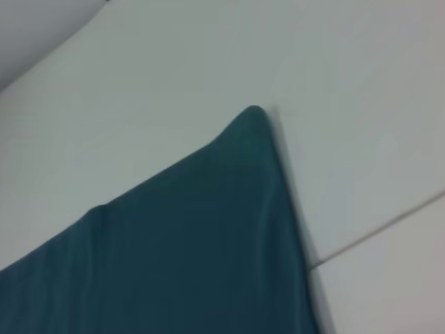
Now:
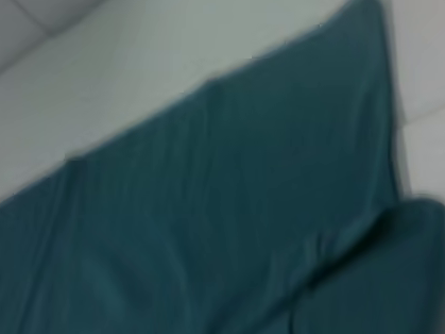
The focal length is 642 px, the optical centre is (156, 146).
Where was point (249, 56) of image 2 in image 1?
[133, 179]
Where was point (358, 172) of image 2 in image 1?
[275, 328]
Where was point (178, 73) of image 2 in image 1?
[55, 199]
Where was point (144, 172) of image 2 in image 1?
[21, 328]
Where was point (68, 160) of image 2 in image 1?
out of view
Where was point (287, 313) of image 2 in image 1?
out of view
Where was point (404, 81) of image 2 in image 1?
[308, 210]
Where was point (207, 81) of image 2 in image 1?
[89, 209]
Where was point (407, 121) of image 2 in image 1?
[320, 260]
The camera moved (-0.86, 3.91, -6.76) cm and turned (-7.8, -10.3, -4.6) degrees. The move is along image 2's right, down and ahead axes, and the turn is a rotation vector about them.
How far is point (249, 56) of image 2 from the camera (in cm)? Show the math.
In image 1: (133, 179)
Lens distortion: small
Without the rotation = (133, 179) rotated by (7.8, 10.3, 4.6) degrees = (250, 94)
Shift in y = 94 − 56 = 38 px
Pixels from centre = 94 − 146 = -52 px
Depth = (focal length × move down − pixels from centre × move ahead) ÷ shift = (642 × 3.91 − (-52) × (-6.76)) ÷ 38 = (2510.22 − 351.52) ÷ 38 = 2158.7 ÷ 38 = 56.8 cm
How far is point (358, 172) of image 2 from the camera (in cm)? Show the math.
In image 1: (275, 328)
Lens distortion: small
Without the rotation = (275, 328) rotated by (7.8, 10.3, 4.6) degrees = (382, 257)
Shift in y = 257 − 172 = 85 px
Pixels from centre = 257 − 146 = 111 px
Depth = (focal length × move down − pixels from centre × move ahead) ÷ shift = (642 × 3.91 − 111 × (-6.76)) ÷ 85 = (2510.22 − (-750.36)) ÷ 85 = 3260.58 ÷ 85 = 38.4 cm
